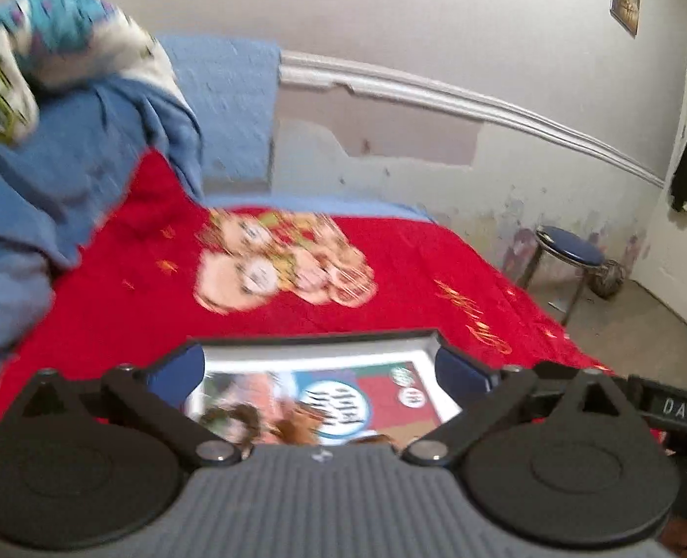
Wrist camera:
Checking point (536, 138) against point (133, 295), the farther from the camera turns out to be point (536, 138).
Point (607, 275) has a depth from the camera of 1.805 m.
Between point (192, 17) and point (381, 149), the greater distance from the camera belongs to point (381, 149).
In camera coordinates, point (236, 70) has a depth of 0.823 m.
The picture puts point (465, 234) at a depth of 1.393 m.
